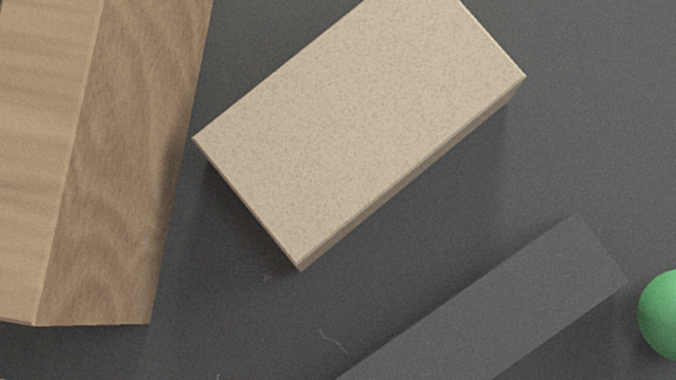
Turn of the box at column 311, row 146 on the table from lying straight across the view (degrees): 40
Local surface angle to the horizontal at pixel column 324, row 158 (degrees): 0
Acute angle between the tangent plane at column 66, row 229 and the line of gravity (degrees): 0
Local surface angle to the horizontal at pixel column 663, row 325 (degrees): 49
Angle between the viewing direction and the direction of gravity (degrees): 8
